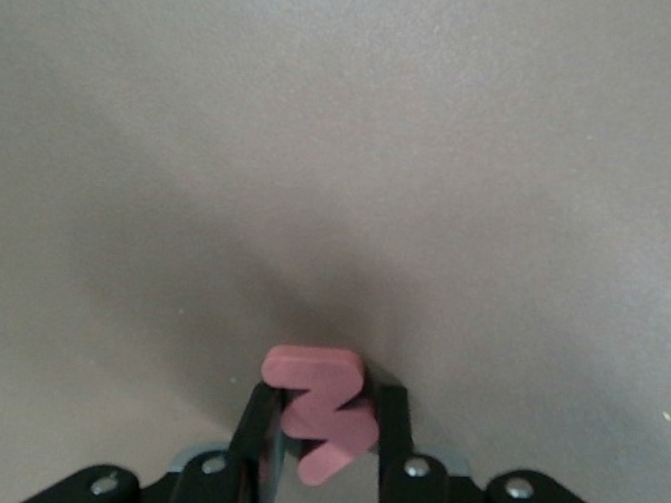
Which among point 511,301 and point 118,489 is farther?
point 511,301

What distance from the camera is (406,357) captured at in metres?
0.158

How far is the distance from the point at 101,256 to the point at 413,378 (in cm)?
8.7

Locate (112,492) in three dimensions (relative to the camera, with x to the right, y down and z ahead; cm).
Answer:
(-4.0, 4.4, 11.5)

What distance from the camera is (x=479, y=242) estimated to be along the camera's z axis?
0.150 meters

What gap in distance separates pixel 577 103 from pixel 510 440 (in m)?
0.089

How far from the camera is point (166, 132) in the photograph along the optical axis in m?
0.152

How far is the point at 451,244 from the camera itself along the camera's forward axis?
151 millimetres

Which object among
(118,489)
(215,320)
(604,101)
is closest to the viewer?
(118,489)

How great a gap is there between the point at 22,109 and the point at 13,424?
0.085 metres

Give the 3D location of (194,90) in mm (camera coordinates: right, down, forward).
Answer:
(-35, -40, 149)

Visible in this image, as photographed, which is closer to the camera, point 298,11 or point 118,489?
point 118,489

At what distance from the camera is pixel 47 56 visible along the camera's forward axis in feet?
0.493

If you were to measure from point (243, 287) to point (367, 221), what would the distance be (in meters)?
0.037

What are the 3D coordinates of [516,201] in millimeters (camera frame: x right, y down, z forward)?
(45, -13, 147)

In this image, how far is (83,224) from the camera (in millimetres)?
158

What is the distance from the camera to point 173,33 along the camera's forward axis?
0.146 meters

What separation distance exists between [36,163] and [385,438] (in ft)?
0.361

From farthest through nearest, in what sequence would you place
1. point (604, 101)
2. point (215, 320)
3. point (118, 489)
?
point (215, 320), point (604, 101), point (118, 489)

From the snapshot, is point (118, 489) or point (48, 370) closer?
point (118, 489)

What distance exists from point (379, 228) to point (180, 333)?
0.059m

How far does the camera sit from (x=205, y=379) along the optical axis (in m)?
0.164

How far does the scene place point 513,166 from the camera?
14.5 centimetres
